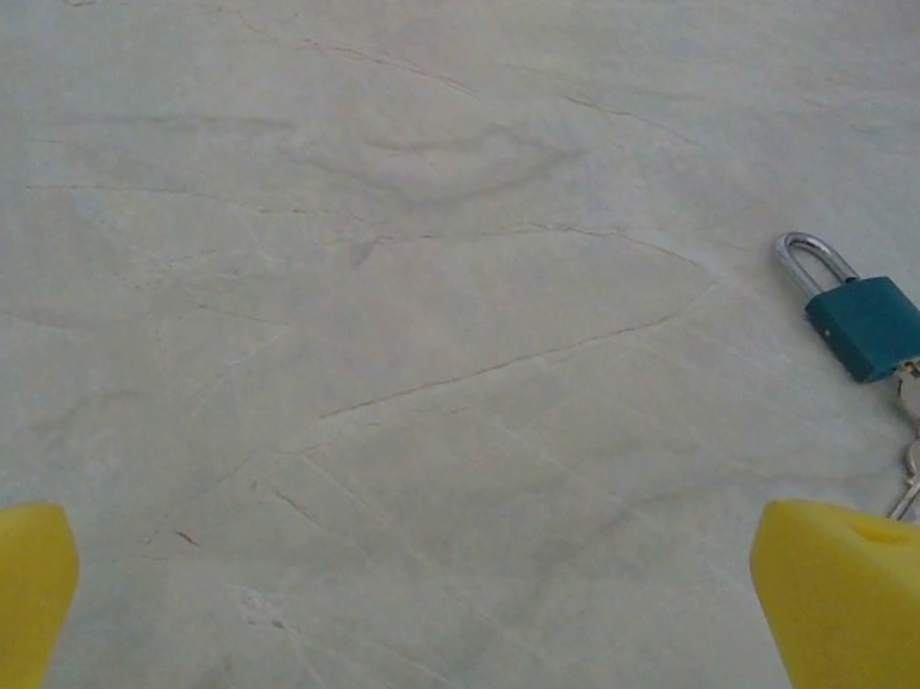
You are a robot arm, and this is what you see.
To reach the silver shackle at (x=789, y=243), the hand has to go right.
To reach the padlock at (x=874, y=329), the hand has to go right.
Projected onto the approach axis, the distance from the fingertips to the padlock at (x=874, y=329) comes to 8.2 centimetres.
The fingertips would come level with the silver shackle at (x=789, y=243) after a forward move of 12.1 centimetres.
